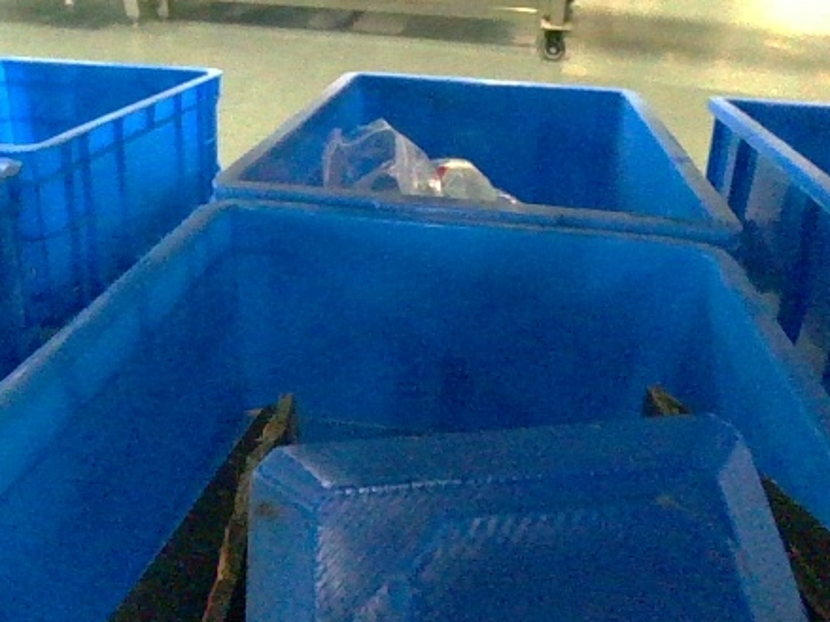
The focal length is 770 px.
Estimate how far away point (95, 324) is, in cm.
33.6
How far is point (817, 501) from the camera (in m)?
0.276
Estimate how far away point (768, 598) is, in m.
0.062
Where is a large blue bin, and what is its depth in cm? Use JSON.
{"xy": [577, 129], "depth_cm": 89.5}
